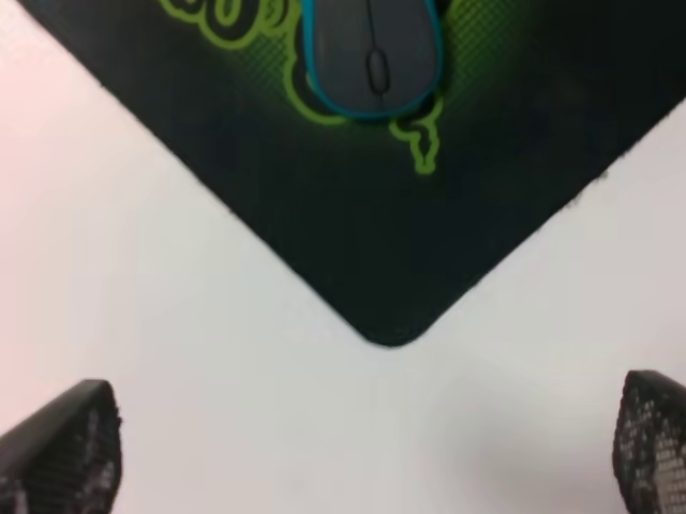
> Estimate the straight-line distance from the gripper tips to the mouse at (372, 50).
A. 18.2 centimetres
B. 9.6 centimetres
A.
